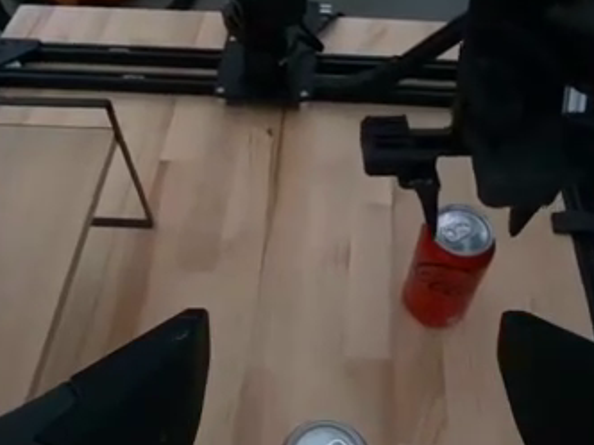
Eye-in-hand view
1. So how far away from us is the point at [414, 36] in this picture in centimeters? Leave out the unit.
83.6
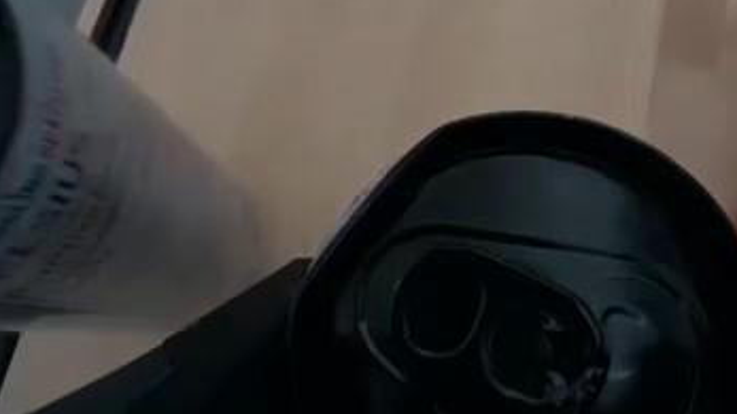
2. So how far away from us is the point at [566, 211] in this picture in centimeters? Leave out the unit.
8.3
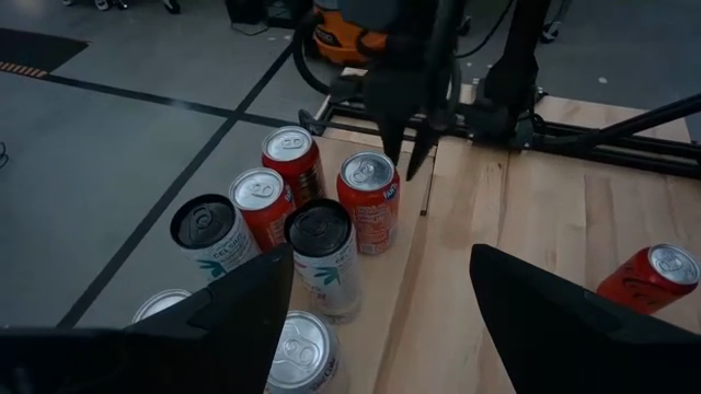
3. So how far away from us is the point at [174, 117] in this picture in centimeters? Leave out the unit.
218.9
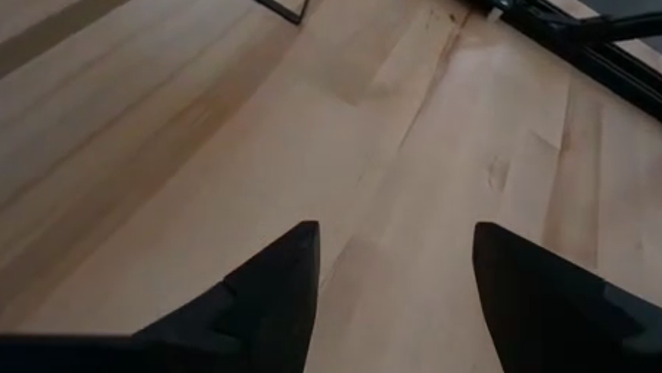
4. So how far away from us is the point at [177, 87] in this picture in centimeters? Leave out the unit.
32.3
